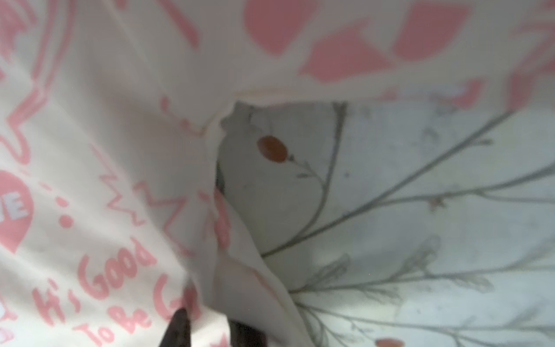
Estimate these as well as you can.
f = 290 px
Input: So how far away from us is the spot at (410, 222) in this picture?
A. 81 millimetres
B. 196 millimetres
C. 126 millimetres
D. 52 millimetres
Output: A. 81 millimetres
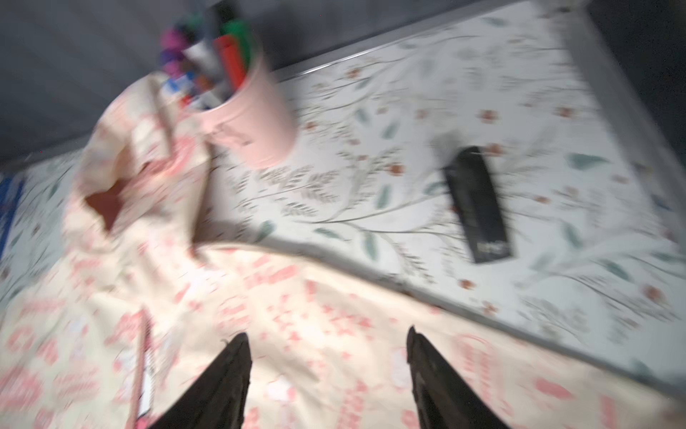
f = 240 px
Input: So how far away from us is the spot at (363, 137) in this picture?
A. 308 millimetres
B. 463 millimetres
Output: A. 308 millimetres
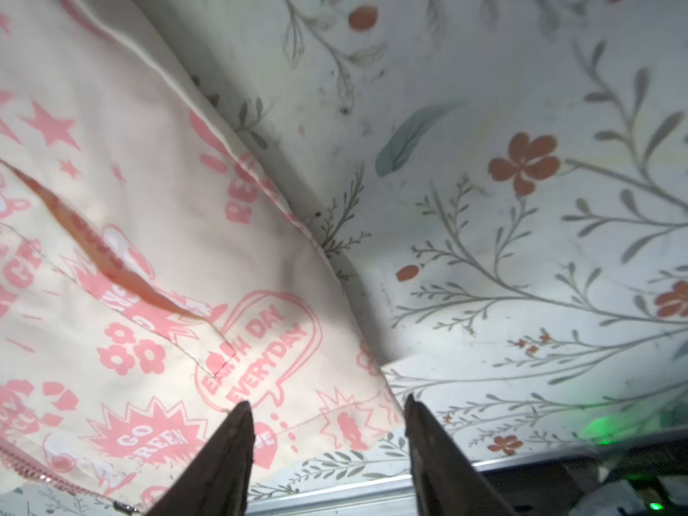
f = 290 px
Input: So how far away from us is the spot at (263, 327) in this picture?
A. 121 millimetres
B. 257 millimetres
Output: A. 121 millimetres
